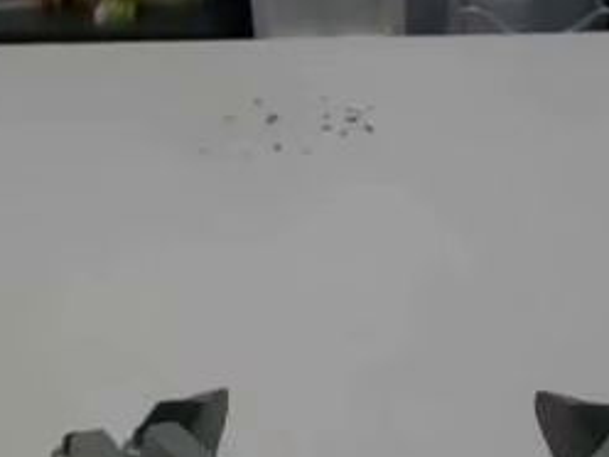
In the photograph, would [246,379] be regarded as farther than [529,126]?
No

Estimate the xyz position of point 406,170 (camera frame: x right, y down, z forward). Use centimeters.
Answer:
(6.3, -3.5, 49.4)

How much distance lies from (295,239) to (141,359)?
11.2cm

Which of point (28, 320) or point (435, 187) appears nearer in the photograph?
point (28, 320)

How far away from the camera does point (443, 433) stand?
1.055ft

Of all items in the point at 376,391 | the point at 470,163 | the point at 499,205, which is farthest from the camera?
the point at 470,163

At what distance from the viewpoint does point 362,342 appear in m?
0.370

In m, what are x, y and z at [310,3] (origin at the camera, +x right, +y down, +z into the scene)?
(0.014, -0.430, 1.556)

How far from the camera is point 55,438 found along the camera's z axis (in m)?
0.337

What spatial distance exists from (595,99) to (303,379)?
0.326 metres

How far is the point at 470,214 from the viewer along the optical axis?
44.8 centimetres

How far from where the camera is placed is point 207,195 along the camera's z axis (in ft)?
1.597

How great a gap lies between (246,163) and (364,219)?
0.326 ft

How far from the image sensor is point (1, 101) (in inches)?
24.46

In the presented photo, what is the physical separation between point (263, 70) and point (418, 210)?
23.3cm

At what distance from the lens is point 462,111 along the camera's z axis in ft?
1.812

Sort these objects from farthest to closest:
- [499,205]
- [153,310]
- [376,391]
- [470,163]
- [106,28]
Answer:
1. [106,28]
2. [470,163]
3. [499,205]
4. [153,310]
5. [376,391]

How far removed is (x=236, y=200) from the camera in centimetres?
47.9

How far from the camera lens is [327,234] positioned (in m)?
0.443

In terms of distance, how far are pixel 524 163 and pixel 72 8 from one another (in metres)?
1.564

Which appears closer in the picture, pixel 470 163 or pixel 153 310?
pixel 153 310

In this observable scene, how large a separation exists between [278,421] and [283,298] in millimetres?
80

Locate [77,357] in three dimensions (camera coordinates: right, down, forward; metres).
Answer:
(-0.103, 0.059, 0.376)
